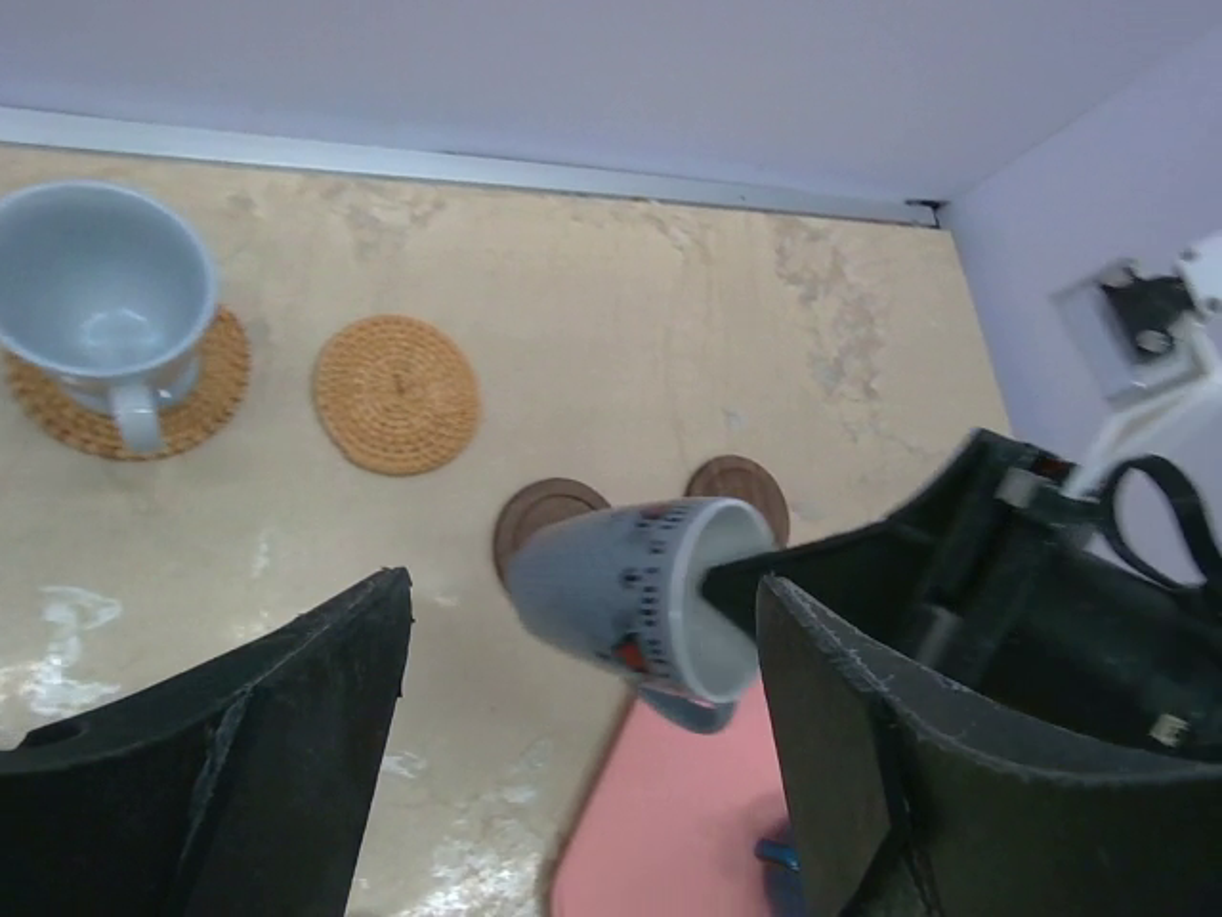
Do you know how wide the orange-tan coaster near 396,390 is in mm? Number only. 96
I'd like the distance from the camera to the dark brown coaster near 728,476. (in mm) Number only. 545
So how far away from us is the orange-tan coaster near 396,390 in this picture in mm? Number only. 446
